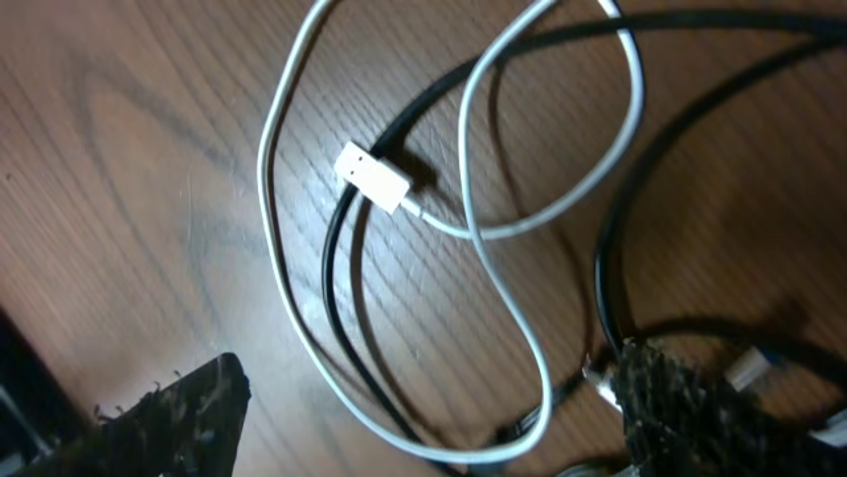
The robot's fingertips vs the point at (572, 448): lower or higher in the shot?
higher
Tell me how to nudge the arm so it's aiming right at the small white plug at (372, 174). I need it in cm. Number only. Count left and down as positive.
(1.7, -2.9)
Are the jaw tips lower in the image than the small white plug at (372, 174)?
yes
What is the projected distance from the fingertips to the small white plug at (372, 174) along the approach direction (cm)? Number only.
7.2
